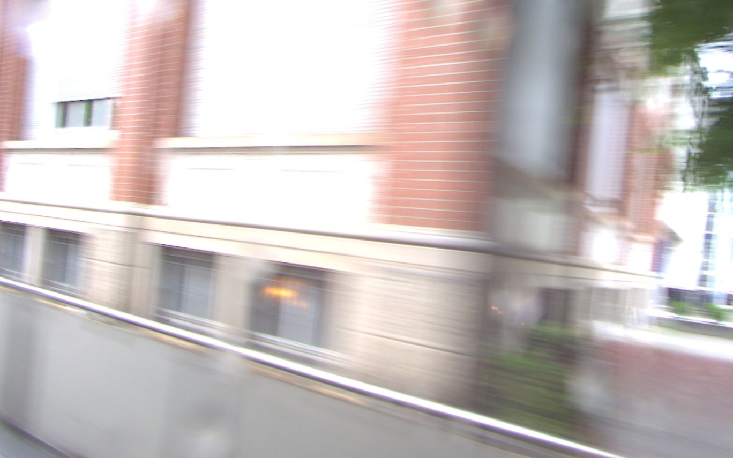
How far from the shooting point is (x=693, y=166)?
413 centimetres

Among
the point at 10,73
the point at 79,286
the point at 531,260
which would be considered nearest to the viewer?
the point at 531,260

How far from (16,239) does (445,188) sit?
7.82 metres

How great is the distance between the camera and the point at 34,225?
8.52 metres

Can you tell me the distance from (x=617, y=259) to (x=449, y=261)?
7.46m

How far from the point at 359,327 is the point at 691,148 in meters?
2.96

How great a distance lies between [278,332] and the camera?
214 inches

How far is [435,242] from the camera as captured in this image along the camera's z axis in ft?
13.8

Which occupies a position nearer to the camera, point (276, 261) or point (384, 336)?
point (384, 336)

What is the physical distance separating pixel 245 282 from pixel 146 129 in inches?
101

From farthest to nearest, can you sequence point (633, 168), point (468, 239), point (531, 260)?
point (633, 168), point (531, 260), point (468, 239)

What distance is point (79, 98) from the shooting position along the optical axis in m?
8.73

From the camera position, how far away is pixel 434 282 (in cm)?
411

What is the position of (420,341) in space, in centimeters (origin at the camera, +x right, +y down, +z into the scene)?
(43, 86, 415)

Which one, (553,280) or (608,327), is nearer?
(553,280)

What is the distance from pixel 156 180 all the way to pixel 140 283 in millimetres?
1244

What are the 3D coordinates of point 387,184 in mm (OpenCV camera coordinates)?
(196, -377, 4754)

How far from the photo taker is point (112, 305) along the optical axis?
6.79 m

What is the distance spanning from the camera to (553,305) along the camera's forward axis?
6885 mm

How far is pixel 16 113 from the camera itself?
31.5ft

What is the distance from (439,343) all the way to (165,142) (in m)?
4.50

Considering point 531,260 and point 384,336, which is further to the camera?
point 531,260

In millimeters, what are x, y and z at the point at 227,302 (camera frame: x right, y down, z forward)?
(-1456, 758, 5769)
